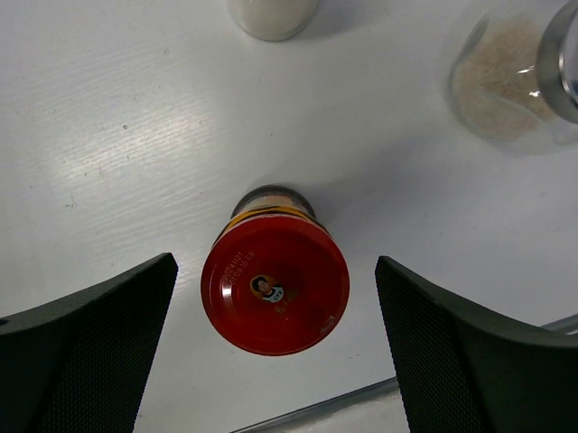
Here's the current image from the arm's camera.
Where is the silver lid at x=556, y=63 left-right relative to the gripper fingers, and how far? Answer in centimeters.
13.6 cm to the right

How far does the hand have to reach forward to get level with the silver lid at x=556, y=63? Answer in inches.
Around 3.4 in

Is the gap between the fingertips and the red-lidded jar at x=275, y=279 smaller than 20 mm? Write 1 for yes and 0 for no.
1

